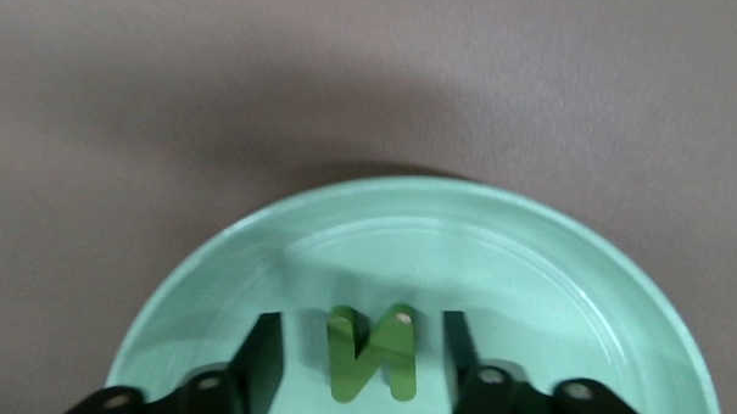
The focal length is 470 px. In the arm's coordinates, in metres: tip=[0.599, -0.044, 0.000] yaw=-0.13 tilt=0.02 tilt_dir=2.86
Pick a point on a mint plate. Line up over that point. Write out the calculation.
Mint plate: pixel (585, 270)
Where the gripper would land: (361, 334)
Gap right in the image ≈ 0.074 m
Gap up in the image ≈ 0.025 m
Image right, in the arm's axes = (cos(yaw), sin(yaw)) = (cos(-0.13), sin(-0.13)) = (0.992, -0.130)
Image up, in the arm's axes = (-sin(yaw), cos(yaw)) = (0.130, 0.992)
Move = gap right × image right + gap up × image up = 0.074 × (0.992, -0.130) + 0.025 × (0.130, 0.992) = (0.077, 0.015) m
New position = tip + move = (0.599, -0.044) + (0.077, 0.015) = (0.676, -0.029) m
Distance to move = √(0.077² + 0.015²) = 0.078 m
Lined up before moving (within 0.02 m)? 0.078 ≥ 0.02, so no
